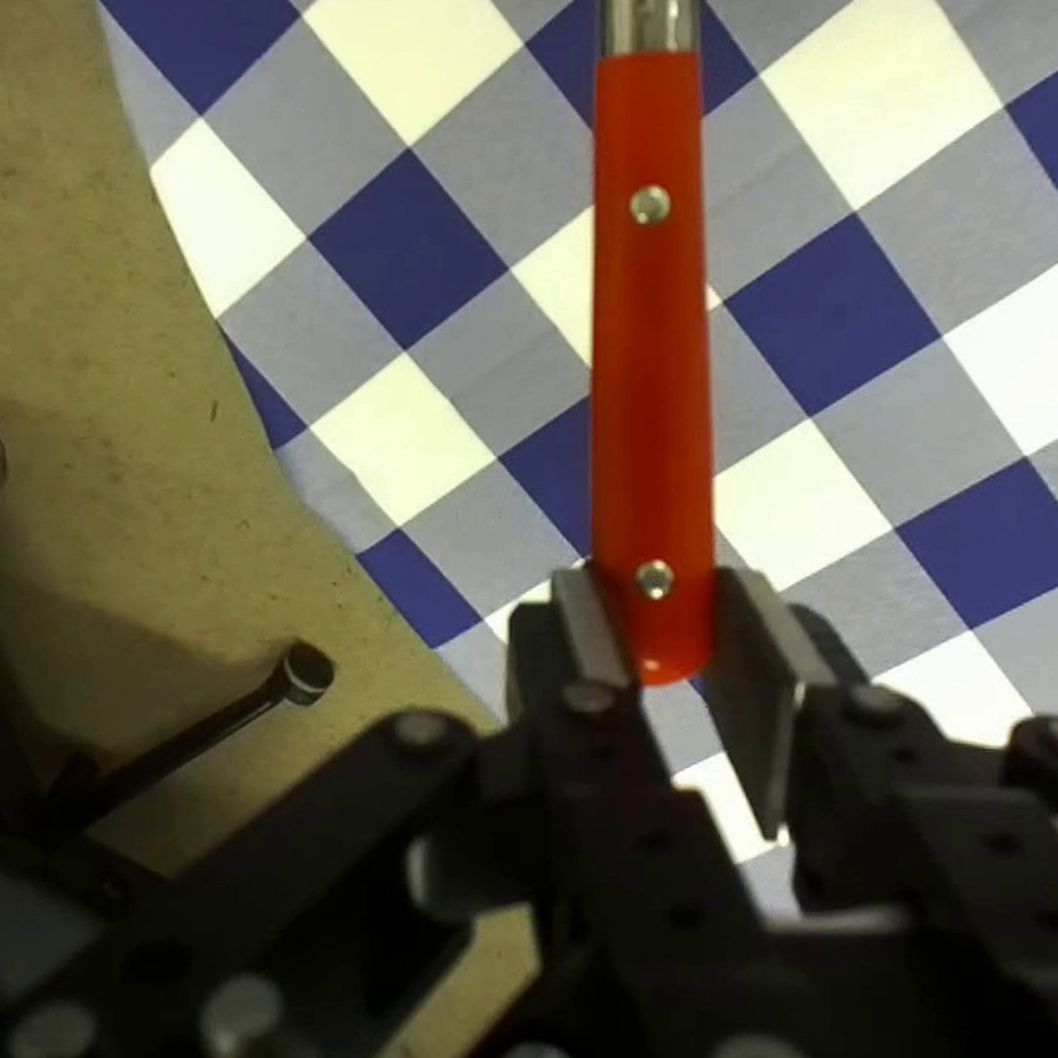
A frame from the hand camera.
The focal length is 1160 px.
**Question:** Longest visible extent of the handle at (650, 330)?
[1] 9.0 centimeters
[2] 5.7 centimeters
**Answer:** [1] 9.0 centimeters

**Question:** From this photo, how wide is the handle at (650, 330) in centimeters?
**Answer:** 1.6 centimeters.

